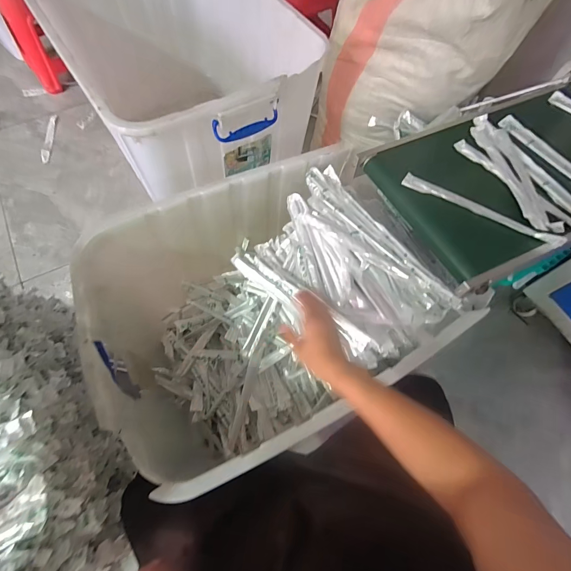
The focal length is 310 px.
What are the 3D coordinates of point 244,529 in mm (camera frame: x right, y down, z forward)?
(-57, 340, 394)

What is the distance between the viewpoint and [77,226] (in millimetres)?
1188

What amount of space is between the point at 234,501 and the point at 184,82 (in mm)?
1466

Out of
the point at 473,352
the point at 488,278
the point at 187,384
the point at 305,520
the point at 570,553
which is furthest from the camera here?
the point at 473,352

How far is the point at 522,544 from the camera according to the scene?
21.1 centimetres

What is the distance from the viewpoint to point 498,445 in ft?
2.799

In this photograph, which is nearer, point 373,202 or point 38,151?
point 373,202

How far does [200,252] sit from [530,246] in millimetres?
678

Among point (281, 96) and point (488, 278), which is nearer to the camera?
point (488, 278)

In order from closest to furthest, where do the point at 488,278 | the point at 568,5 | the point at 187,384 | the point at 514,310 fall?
the point at 488,278 → the point at 187,384 → the point at 514,310 → the point at 568,5

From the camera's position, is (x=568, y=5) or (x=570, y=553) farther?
(x=568, y=5)

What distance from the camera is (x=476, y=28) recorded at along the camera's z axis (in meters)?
0.739

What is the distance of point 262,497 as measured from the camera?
0.420 meters

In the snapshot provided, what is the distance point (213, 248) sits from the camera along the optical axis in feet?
2.684

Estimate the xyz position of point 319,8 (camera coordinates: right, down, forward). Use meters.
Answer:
(0.118, -0.995, 1.276)

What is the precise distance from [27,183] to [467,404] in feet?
5.553

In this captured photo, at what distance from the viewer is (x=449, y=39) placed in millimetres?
785

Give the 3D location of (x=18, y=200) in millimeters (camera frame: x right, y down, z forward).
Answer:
(-999, -306, 1163)

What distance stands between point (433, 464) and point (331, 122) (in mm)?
1122

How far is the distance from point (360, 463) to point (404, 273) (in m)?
0.334

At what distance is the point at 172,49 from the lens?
1.253 m

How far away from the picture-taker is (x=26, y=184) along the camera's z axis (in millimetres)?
1187

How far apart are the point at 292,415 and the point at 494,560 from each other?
21.12 inches
